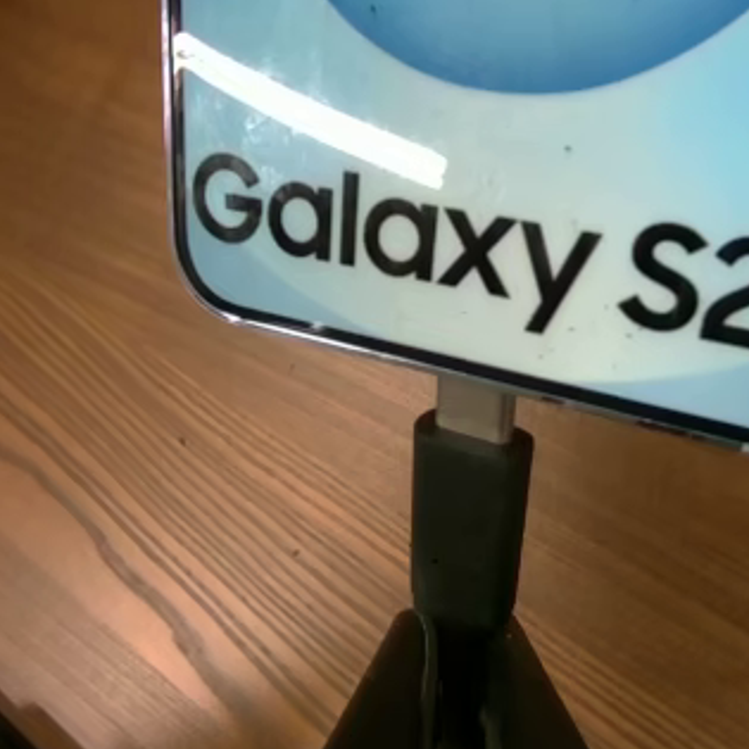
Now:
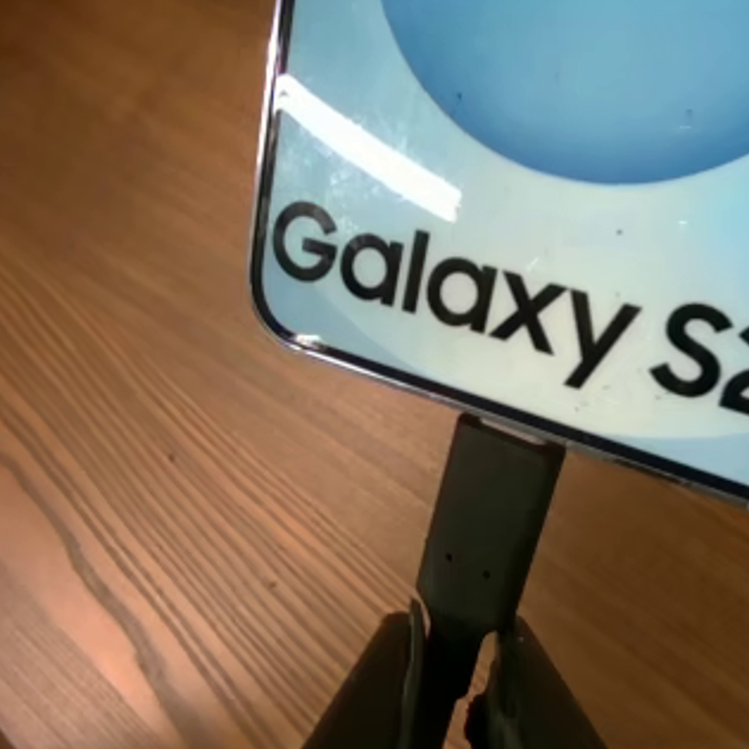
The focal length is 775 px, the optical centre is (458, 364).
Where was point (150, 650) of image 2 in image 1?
[187, 630]
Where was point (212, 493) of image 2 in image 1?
[226, 471]
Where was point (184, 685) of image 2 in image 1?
[223, 660]
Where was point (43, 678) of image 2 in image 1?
[90, 669]
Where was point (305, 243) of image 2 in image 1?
moved
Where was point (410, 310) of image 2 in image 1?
moved
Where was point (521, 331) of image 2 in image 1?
moved
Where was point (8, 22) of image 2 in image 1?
out of view
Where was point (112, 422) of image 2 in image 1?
[121, 413]
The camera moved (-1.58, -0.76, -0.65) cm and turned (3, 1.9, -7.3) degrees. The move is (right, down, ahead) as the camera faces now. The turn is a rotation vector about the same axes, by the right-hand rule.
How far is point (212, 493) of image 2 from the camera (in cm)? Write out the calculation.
In image 1: (226, 471)
Lens distortion: small
With the camera's turn undone = (226, 471) rotated by (-3, -1.9, 7.3) degrees = (181, 481)
Shift in x = 181 - 212 = -31 px
Pixels from centre = 181 - 458 = -277 px
Depth = (focal length * move right - pixels from centre * move ahead) / shift = (775 * (-1.58) - (-277) * (-0.65)) / (-31) = (-1224.5 - 180.05) / (-31) = -1404.55 / (-31) = 45.3 cm
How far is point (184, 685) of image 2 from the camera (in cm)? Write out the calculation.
In image 1: (223, 660)
Lens distortion: small
With the camera's turn undone = (223, 660) rotated by (-3, -1.9, 7.3) degrees = (150, 676)
Shift in x = 150 - 184 = -34 px
Pixels from centre = 150 - 458 = -308 px
Depth = (focal length * move right - pixels from centre * move ahead) / shift = (775 * (-1.58) - (-308) * (-0.65)) / (-34) = (-1224.5 - 200.2) / (-34) = -1424.7 / (-34) = 41.9 cm
